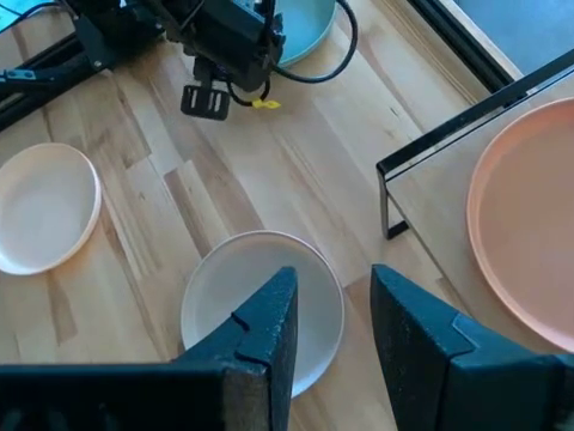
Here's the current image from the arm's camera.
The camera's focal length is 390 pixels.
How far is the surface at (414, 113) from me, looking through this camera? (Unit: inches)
Depth: 18.8 inches.
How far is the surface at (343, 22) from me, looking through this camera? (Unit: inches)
Depth: 21.1 inches.
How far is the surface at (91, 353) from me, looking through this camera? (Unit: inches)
Depth: 18.9 inches.
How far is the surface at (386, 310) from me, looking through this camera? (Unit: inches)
Depth: 3.4 inches.
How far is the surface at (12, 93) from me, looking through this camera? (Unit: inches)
Depth: 24.0 inches.
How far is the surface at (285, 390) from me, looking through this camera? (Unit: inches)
Depth: 3.0 inches.
